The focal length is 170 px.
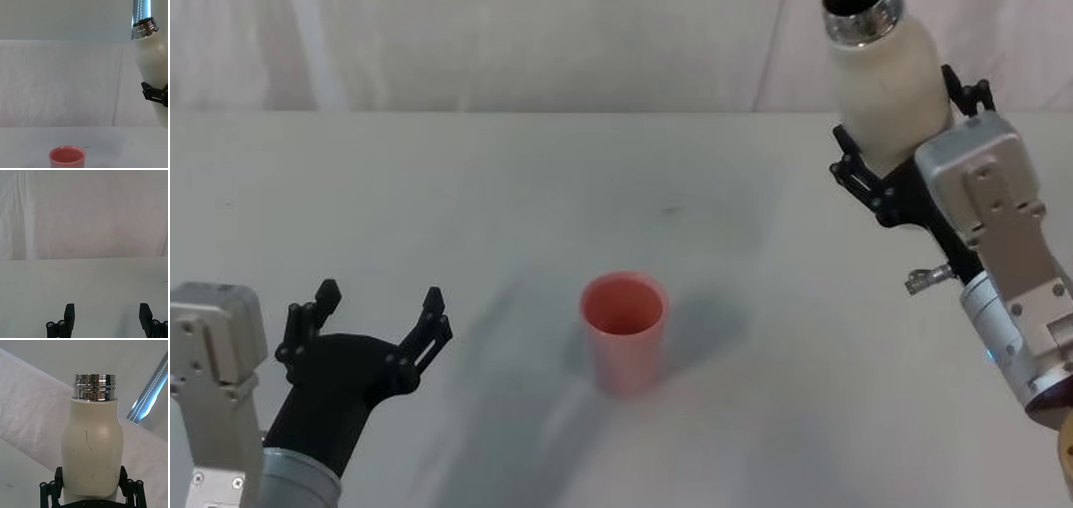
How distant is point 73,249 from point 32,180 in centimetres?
26.3

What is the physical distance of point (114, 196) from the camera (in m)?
0.536

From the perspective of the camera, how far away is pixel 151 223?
58.6cm

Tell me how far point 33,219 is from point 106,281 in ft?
1.033

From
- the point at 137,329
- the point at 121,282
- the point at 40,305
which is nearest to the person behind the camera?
the point at 137,329

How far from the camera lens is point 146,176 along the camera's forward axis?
50.7 cm

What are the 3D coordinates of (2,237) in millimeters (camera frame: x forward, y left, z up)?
(588, 274, 57)

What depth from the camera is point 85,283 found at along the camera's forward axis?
1.482 ft

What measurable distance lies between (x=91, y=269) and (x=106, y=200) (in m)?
0.230

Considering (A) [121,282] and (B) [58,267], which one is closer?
(A) [121,282]

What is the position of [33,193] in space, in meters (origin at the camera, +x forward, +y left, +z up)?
(0.525, 0.153, 0.187)

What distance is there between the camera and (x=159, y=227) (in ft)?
1.953

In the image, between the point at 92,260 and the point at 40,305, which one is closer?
the point at 40,305

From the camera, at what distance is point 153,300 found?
38.2 cm

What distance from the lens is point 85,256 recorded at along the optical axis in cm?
63.9

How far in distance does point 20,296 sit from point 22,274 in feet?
0.335

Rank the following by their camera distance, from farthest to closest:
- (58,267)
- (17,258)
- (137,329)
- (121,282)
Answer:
(17,258) > (58,267) > (121,282) > (137,329)

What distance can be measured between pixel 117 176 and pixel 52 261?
33.8 cm

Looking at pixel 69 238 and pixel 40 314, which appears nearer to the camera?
pixel 40 314

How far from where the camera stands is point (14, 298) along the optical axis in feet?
1.334

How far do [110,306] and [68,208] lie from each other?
33.9 cm

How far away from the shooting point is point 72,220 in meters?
0.570

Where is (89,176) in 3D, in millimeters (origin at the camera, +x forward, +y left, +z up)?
(503, -16, 234)
